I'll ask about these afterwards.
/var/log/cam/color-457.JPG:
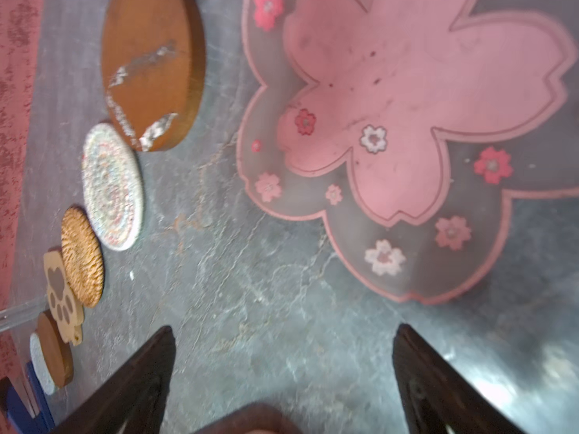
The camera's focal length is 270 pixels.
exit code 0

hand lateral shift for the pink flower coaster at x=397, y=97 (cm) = 4.6 right
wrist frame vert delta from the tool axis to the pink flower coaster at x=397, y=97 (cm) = 7.2 up
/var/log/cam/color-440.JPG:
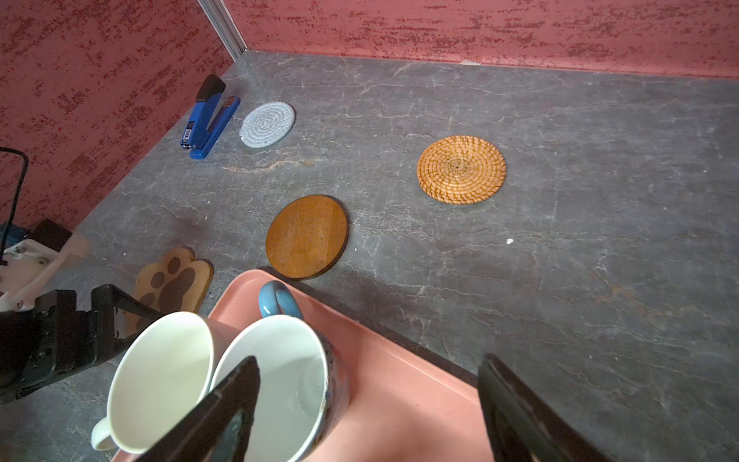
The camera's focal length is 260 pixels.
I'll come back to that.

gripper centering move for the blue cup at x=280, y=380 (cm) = 7.6 left, 14.0 down
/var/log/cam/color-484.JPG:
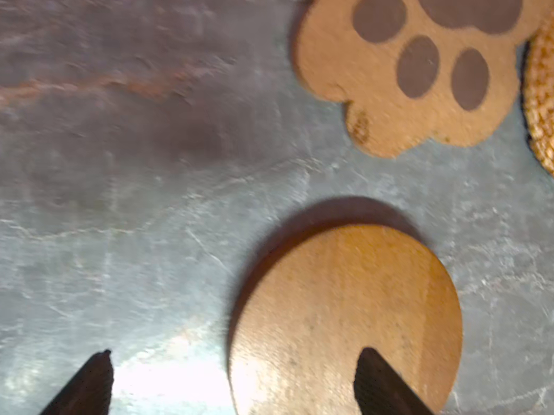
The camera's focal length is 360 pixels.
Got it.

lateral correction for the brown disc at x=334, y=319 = right
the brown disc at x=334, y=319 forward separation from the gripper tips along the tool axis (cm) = 4.8
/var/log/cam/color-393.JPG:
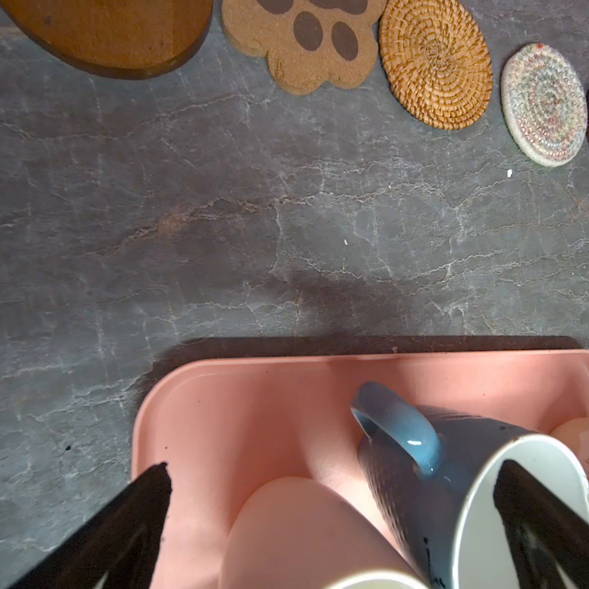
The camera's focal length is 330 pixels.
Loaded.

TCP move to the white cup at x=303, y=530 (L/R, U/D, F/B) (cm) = 1.1 left, 5.3 down, 1.8 forward
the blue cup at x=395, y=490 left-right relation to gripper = right
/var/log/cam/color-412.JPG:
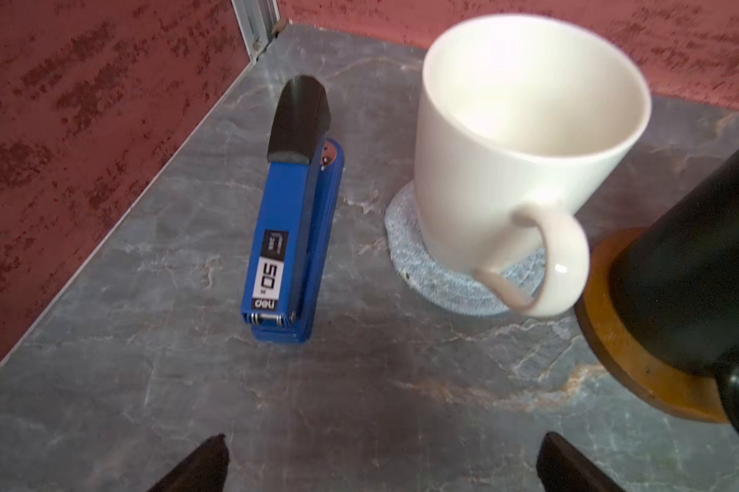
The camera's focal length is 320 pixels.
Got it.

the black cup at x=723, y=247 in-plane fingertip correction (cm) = 13.7 right, 3.9 up
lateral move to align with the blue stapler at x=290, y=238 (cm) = 4.6 left
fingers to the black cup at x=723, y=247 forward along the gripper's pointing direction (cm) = 5.4
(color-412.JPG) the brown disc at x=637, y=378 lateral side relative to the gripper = right
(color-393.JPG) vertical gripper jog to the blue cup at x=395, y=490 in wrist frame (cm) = 6.3 down
